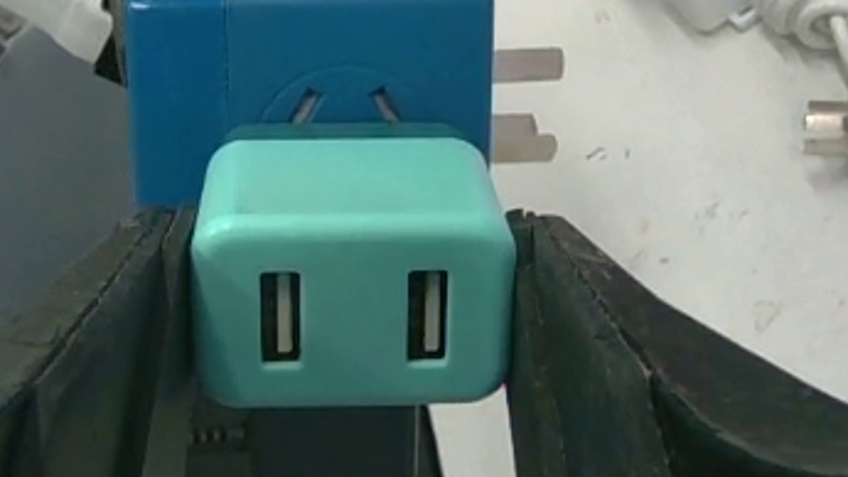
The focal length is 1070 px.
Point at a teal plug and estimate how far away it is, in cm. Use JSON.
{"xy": [352, 244], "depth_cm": 12.8}
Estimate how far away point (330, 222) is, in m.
0.129
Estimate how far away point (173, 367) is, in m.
0.124
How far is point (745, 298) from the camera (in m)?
0.423
